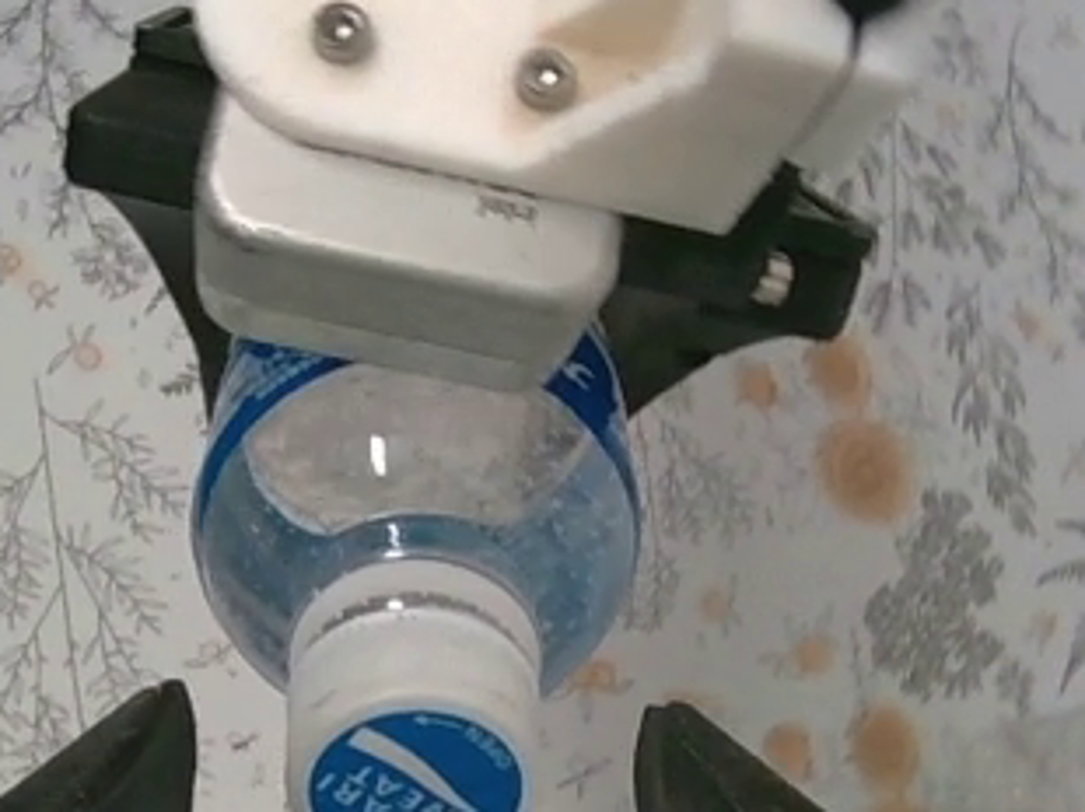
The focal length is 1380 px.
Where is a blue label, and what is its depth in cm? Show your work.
Location: (411, 789)
Edge pixels: (309, 789), (523, 789)
Size in the image = 523 - 309 = 214 px
Real size ≈ 2.4 cm
Depth = focal length · real size / size in the image = 1380 · 2.4 / 214 = 15.5 cm
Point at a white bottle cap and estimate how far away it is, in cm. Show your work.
Location: (411, 656)
Edge pixels: (288, 715), (537, 715)
Size in the image = 537 - 288 = 249 px
Real size ≈ 2.9 cm
Depth = focal length · real size / size in the image = 1380 · 2.9 / 249 = 16.1 cm
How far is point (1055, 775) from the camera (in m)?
0.514
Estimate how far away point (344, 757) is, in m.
0.155
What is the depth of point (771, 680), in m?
0.493
